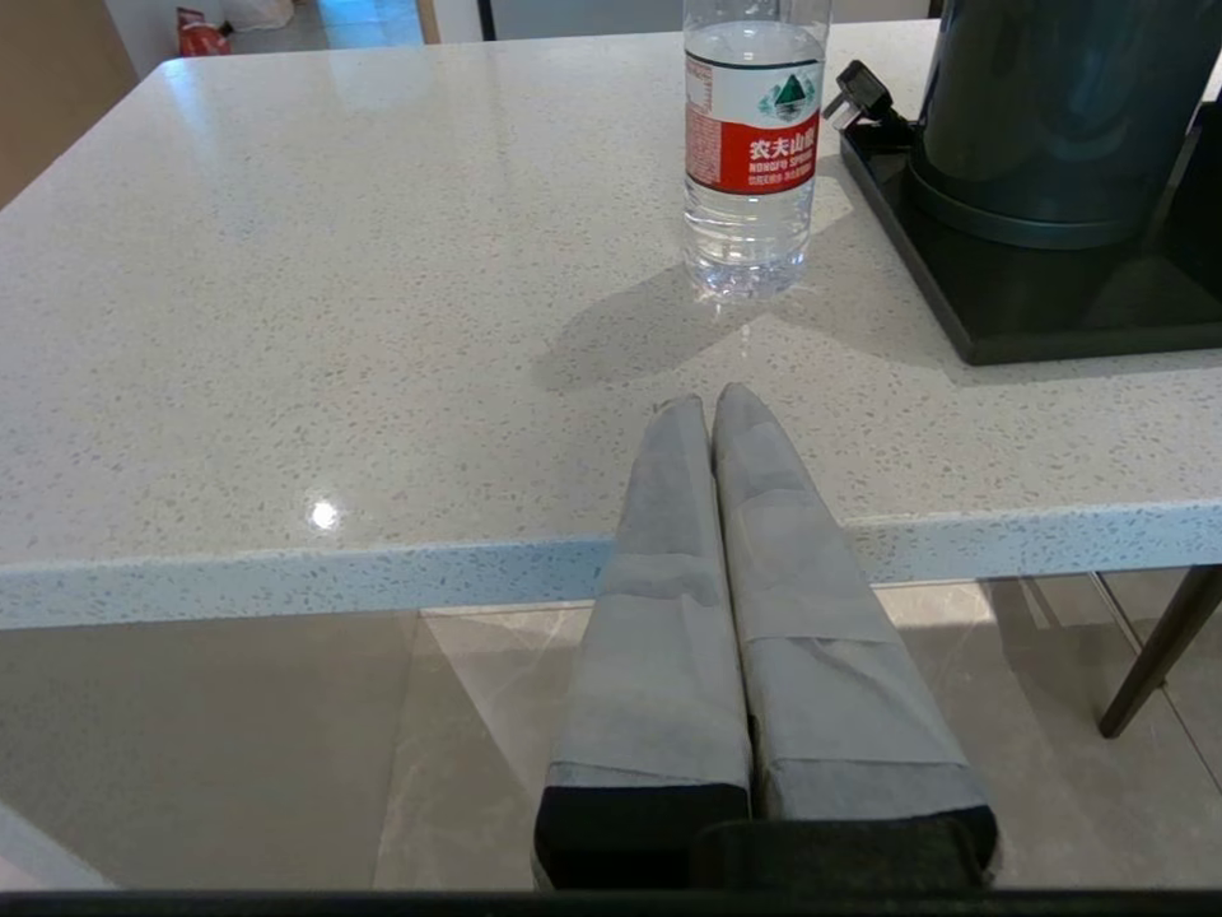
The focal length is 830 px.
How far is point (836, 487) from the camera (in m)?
0.337
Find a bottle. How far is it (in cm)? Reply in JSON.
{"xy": [752, 40], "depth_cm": 34.8}
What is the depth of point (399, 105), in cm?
65.7
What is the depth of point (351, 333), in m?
0.430
